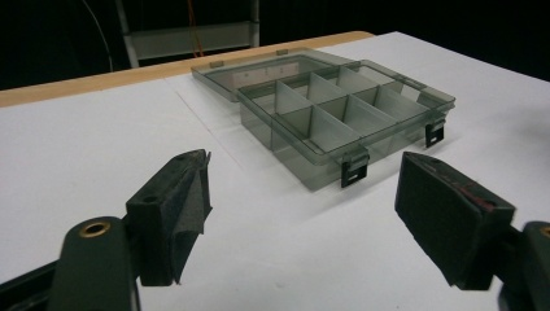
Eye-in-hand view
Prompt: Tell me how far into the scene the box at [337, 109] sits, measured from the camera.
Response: 29.4 cm

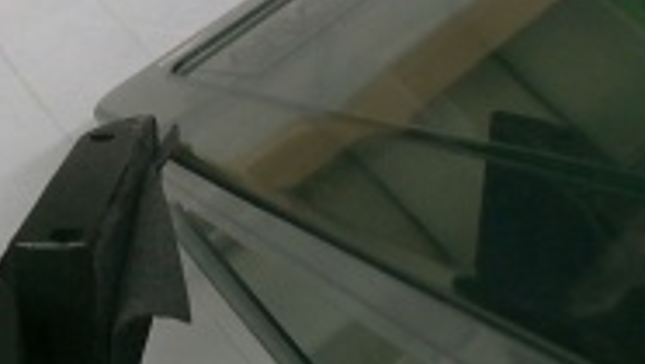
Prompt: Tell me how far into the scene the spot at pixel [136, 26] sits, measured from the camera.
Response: 19.9 cm

